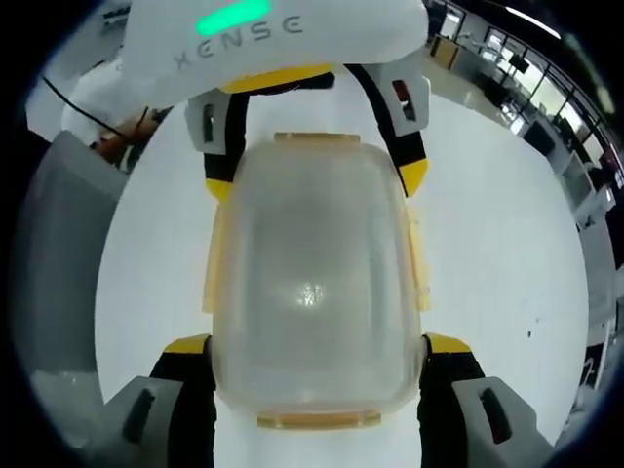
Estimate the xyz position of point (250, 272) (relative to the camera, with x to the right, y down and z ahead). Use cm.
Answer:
(-3.7, 1.9, 11.3)

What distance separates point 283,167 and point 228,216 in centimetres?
4.9

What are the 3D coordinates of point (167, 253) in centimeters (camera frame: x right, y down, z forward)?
(-15.3, 1.4, 17.3)

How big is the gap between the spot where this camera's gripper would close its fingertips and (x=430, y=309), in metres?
0.105

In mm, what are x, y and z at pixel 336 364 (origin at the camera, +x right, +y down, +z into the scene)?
(12, 66, 96)

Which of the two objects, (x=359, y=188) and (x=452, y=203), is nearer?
(x=359, y=188)

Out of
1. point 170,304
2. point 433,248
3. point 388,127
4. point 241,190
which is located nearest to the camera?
point 388,127

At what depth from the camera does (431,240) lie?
0.191 metres

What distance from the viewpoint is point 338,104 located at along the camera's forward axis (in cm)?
27.0

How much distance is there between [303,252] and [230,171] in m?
0.068

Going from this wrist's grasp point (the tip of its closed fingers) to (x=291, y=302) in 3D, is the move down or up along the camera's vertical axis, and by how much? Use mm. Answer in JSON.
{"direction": "up", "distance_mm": 21}

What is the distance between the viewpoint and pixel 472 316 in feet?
0.530

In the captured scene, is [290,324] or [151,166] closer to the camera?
[290,324]

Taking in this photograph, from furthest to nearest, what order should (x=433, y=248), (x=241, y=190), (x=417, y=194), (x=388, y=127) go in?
(x=417, y=194) > (x=433, y=248) > (x=241, y=190) > (x=388, y=127)

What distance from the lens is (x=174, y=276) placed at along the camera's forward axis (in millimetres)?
166

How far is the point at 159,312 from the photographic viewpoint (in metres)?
0.152

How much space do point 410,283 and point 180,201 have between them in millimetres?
236

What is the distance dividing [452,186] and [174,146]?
39.6 centimetres

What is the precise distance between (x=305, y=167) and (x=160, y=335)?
0.203 metres

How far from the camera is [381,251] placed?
0.391 ft

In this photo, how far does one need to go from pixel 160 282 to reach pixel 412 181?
9.52 inches

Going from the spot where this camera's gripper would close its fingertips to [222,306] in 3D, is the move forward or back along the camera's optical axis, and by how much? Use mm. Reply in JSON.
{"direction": "back", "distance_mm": 22}

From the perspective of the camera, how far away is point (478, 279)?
0.580 feet

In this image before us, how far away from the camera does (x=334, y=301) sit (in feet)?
0.361

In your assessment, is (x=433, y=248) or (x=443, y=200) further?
(x=443, y=200)

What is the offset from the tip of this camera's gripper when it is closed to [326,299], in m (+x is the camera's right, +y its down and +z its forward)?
(-0.005, -0.022, -0.017)

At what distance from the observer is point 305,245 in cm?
12.0
